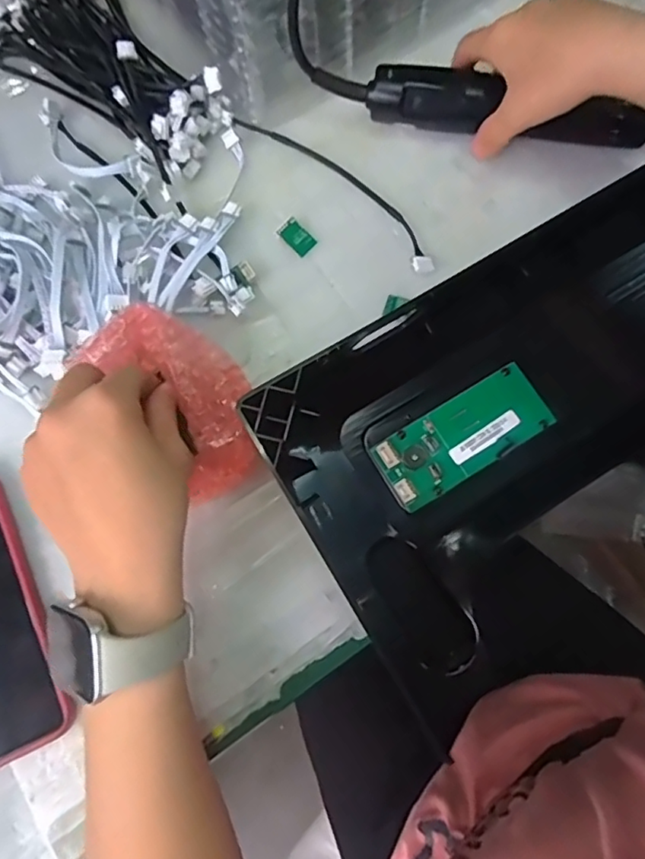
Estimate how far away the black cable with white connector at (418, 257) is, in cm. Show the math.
Edge pixels: (239, 118), (430, 272)
Real size ≈ 17.7 cm
Size in pixels = √((430 − 239)² + (272 − 118)²) = 245 px
Focal length ≈ 570 px
Distance from the camera = focal length × real size ÷ size in pixels = 570 × 17.7 ÷ 245 = 41.2 cm
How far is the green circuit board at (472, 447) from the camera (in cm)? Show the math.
Edge pixels: (381, 476), (533, 386)
Real size ≈ 10.9 cm
Size in pixels = √((533 − 381)² + (476 − 386)²) = 177 px
Distance from the camera = focal length × real size ÷ size in pixels = 570 × 10.9 ÷ 177 = 35.1 cm
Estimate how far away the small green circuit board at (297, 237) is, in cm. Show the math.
Edge pixels: (283, 224), (310, 250)
Real size ≈ 2.7 cm
Size in pixels = √((310 − 283)² + (250 − 224)²) = 37 px
Distance from the camera = focal length × real size ÷ size in pixels = 570 × 2.7 ÷ 37 = 41.6 cm
